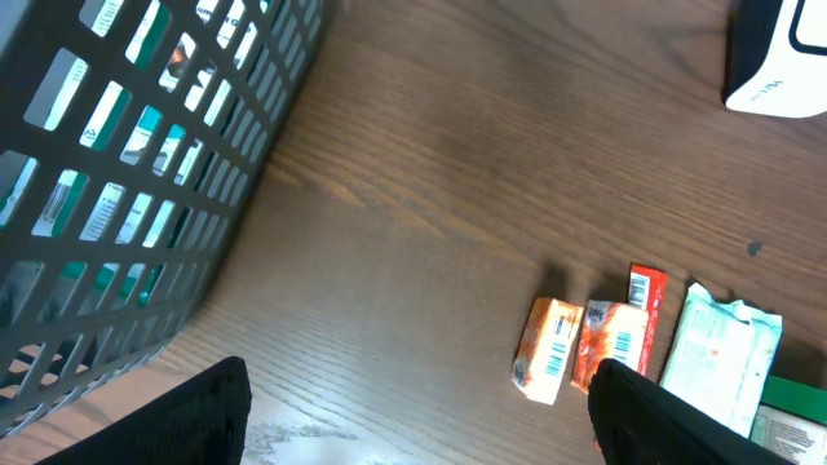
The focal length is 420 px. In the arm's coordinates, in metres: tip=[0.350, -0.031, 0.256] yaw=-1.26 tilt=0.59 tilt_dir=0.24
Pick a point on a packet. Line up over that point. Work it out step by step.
Packet: at (549, 333)
Where the gripper would land: (401, 314)
Offset right in the image ≈ 0.108 m
Offset up in the image ≈ -0.010 m
Image right, in the arm's axes = (cos(yaw), sin(yaw)) = (cos(-1.26), sin(-1.26)) = (0.306, -0.952)
Image up, in the arm's axes = (-sin(yaw), cos(yaw)) = (0.952, 0.306)
Move = offset right × image right + offset up × image up = 0.108 × (0.306, -0.952) + (-0.010) × (0.952, 0.306) = (0.024, -0.106) m
Target = tip + move = (0.350, -0.031) + (0.024, -0.106) = (0.374, -0.137) m
Distance to move = √(0.024² + (-0.106)²) = 0.109 m
Lined up to begin with (within 0.02 m)? 0.109 ≥ 0.02, so no
